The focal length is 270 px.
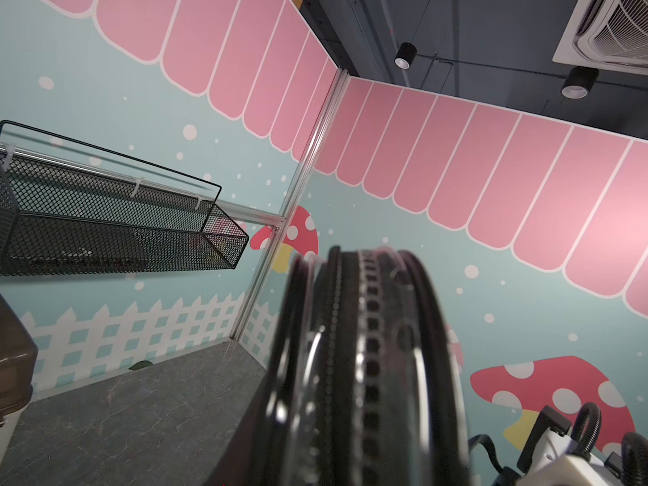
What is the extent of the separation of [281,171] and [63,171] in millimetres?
548

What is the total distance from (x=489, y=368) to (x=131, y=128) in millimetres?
906

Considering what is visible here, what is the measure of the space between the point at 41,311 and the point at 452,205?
0.917 meters

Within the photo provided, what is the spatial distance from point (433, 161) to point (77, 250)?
30.49 inches

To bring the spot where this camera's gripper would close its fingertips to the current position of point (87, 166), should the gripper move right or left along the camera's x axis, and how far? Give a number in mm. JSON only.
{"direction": "left", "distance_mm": 396}

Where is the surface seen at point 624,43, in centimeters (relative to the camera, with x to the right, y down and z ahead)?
(174.7, -108.9, 157.8)

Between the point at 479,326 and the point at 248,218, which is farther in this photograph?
the point at 248,218

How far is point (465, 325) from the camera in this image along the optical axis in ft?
2.258

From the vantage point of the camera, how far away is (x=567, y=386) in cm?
59.5

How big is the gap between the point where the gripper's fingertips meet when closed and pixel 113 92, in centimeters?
58.5

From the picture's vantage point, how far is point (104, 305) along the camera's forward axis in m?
0.589

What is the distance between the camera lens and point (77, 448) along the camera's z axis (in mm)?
478

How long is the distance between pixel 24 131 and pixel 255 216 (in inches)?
20.06

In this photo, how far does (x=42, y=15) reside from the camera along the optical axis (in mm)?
358

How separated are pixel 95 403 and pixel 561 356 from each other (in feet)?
3.243

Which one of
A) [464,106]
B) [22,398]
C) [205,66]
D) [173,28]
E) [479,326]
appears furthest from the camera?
[464,106]

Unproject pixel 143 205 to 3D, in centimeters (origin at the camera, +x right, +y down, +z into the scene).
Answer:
(-36.5, -7.1, 54.1)

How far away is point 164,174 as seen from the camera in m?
0.573

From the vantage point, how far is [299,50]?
741 millimetres

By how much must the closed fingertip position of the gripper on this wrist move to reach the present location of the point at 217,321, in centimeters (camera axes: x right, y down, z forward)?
(-35.8, 19.9, 82.4)

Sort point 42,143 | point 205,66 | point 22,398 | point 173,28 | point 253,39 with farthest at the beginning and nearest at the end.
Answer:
point 253,39 > point 205,66 > point 173,28 > point 42,143 > point 22,398

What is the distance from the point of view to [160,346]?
2.503 feet

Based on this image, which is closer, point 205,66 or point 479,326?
point 205,66

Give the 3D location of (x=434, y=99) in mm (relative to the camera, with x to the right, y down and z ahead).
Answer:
(309, -379, 759)

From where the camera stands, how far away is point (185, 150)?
1.952ft

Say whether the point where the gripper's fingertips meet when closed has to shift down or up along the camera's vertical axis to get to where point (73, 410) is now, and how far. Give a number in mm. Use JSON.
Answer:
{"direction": "down", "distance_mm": 258}
